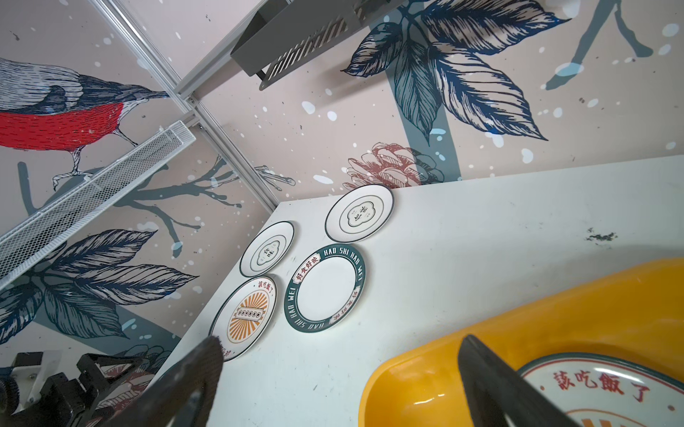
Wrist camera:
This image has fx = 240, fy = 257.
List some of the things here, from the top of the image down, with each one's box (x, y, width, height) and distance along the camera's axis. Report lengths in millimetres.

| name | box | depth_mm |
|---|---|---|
| gray metal bracket | [175, 0, 230, 99] | 306 |
| round plate | [325, 184, 69, 59] | 581 |
| round plate | [239, 221, 55, 56] | 678 |
| round plate | [284, 244, 82, 88] | 475 |
| round plate | [209, 276, 68, 86] | 526 |

